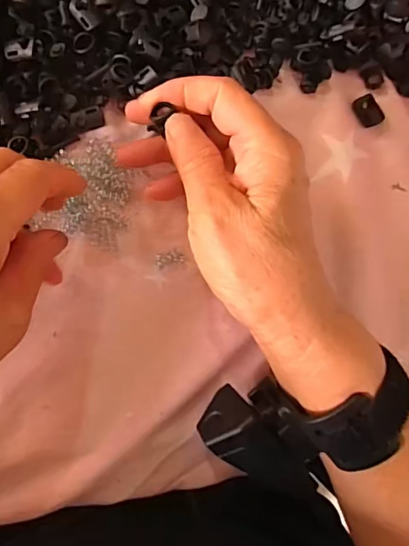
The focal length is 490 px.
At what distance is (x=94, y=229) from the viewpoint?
28.6 centimetres

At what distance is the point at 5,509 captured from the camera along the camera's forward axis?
0.937 ft

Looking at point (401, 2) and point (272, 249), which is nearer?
point (272, 249)

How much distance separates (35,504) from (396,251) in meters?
0.260

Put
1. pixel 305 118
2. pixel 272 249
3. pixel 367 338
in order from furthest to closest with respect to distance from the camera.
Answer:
pixel 305 118 > pixel 367 338 > pixel 272 249

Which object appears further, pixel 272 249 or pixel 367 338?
pixel 367 338

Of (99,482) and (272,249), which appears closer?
(272,249)

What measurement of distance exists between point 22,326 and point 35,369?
0.251 ft

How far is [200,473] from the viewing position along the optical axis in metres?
0.309

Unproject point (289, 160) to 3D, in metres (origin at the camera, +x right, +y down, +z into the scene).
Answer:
(0.036, -0.050, 0.219)

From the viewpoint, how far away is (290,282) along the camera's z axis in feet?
0.728

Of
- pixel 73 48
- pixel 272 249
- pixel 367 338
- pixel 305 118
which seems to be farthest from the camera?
pixel 305 118

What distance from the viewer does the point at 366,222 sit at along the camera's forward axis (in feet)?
1.023

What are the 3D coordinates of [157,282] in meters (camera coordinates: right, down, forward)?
(-0.029, 0.005, 0.295)

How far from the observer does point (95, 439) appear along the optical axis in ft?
0.941

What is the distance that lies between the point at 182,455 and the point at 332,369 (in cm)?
11.9

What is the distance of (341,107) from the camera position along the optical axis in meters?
0.314

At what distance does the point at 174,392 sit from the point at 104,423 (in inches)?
1.77

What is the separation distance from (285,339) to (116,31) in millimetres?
198

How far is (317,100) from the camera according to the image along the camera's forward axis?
0.313 meters

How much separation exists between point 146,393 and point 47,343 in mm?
63

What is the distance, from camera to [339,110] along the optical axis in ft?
1.026

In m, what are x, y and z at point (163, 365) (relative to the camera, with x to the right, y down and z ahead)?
(-0.025, 0.052, 0.288)
